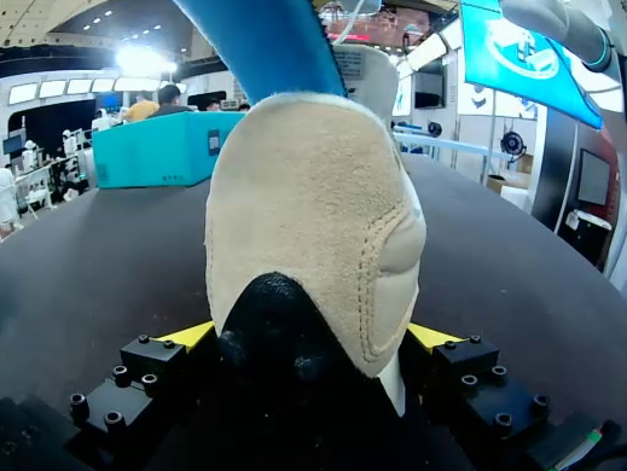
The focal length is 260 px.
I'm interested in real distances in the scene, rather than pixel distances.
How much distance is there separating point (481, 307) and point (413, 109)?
6147 millimetres

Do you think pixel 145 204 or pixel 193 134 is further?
pixel 193 134

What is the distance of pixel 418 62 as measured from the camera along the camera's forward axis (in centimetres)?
451.0

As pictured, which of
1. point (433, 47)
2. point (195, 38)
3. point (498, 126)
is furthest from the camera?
point (195, 38)

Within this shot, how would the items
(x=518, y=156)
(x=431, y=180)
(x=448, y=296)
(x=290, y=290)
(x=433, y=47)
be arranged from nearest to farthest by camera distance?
(x=290, y=290)
(x=448, y=296)
(x=431, y=180)
(x=518, y=156)
(x=433, y=47)

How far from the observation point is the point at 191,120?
15.52 inches

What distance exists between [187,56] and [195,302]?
298.24 inches

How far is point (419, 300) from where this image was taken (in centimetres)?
17.0

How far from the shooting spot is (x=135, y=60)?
3998mm

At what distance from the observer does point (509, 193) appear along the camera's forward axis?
149.0 centimetres

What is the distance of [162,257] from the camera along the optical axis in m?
0.210

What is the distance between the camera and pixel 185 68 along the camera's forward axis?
5.109 metres

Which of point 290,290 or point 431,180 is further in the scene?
point 431,180

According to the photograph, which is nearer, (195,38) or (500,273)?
(500,273)

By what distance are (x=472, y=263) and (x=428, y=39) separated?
242.24 inches

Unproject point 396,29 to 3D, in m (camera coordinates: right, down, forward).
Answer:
(1.954, -4.760, 4.259)

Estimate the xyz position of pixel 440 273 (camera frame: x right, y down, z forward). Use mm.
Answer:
(110, 33, 201)

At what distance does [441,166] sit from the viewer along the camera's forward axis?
72.9 centimetres

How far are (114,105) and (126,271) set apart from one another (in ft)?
22.502

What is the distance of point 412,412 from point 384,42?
6.521m

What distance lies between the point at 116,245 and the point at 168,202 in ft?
0.474

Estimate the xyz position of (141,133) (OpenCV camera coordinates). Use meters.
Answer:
(-0.335, -0.197, 0.387)

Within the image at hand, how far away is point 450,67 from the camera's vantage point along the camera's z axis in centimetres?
389.3
